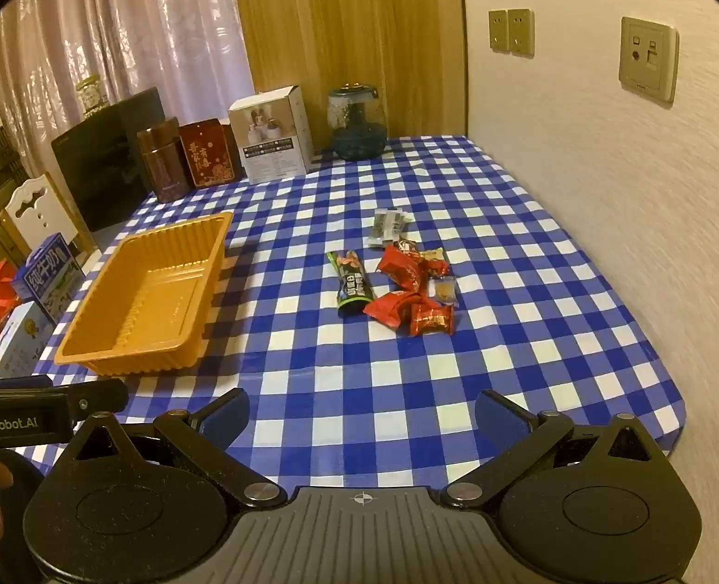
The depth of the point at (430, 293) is 393 millimeters.
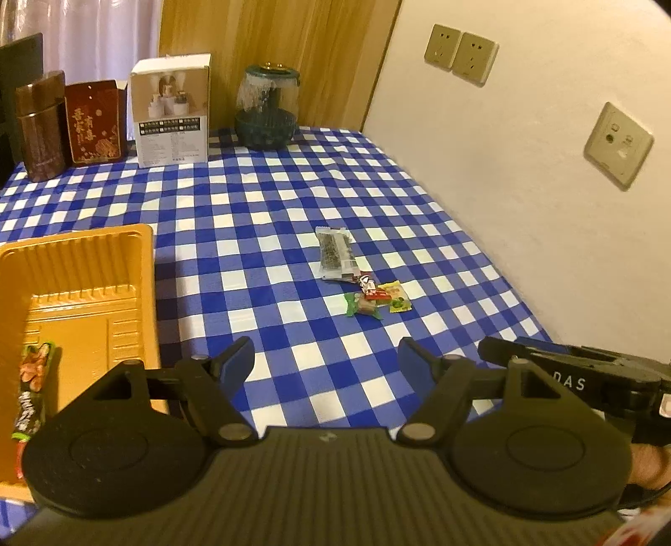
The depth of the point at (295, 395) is 271 millimeters.
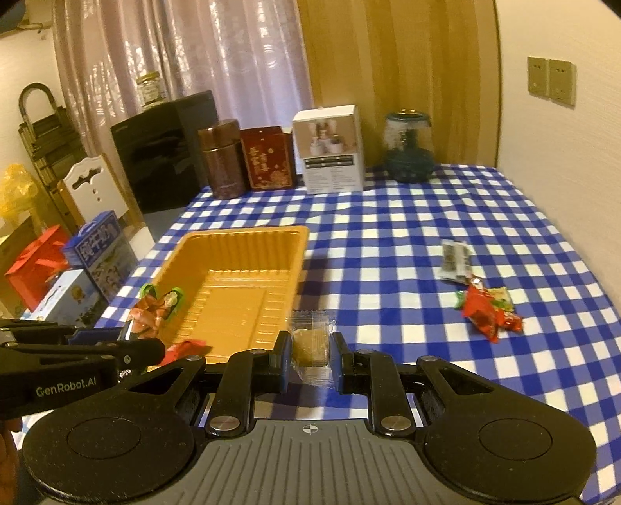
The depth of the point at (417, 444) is 48 millimeters.
